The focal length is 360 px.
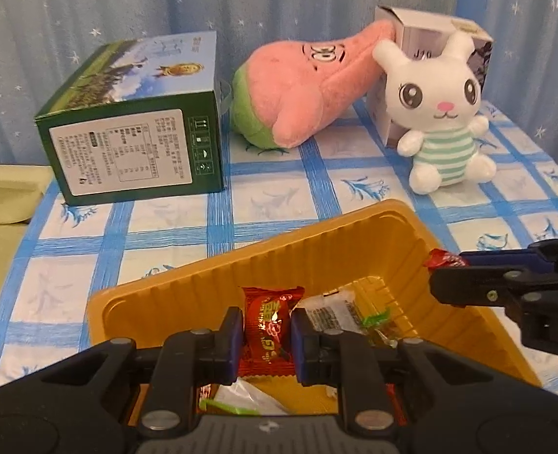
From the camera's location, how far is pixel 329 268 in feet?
1.005

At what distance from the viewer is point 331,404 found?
0.250 meters

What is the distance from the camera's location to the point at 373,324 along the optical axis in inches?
11.07

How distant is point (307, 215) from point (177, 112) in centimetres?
17.5

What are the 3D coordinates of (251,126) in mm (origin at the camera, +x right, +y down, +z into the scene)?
(-34, -126, 444)

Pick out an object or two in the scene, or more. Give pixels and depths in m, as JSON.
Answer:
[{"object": "white label", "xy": [141, 147], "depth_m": 0.362}, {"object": "shiny wrapper", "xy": [270, 327], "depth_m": 0.145}, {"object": "orange plastic tray", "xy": [190, 289], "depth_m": 0.259}, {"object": "green striped shirt", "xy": [445, 154], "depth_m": 0.390}]

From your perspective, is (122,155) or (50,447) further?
(122,155)

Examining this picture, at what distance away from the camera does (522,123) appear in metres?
0.649

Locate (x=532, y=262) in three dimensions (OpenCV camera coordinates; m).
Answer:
(0.124, 0.017, 0.146)

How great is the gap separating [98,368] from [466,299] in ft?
0.495

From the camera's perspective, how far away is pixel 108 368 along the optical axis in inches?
2.98

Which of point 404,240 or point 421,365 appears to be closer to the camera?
point 421,365

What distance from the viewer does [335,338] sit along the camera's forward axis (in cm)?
10.1

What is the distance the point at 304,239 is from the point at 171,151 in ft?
0.609

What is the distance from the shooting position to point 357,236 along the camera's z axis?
11.81 inches

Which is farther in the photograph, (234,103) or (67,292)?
(234,103)

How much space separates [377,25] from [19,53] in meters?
0.835

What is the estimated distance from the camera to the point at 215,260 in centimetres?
26.4
